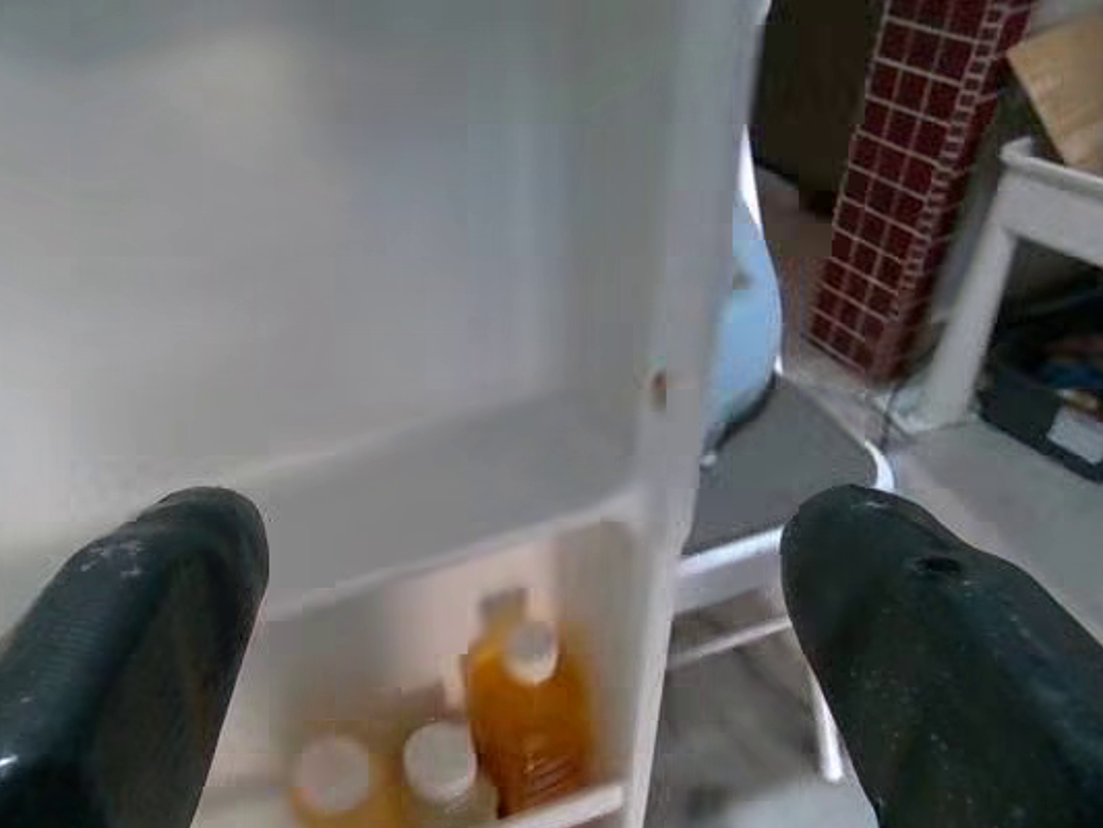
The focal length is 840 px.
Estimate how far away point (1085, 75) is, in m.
1.034
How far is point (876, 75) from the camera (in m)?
1.150
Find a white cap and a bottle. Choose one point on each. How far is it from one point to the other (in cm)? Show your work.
White cap: at (437, 752), depth ≈ 48.2 cm
Bottle: at (524, 694), depth ≈ 48.0 cm
Difference across the image ≈ 6.0 cm
Depth difference = 48.2 - 48.0 = 0.2 cm
Total distance = √(difference across the image² + depth difference²) = √(6.0² + 0.2²) = 6.0 cm
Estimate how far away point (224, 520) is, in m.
0.090
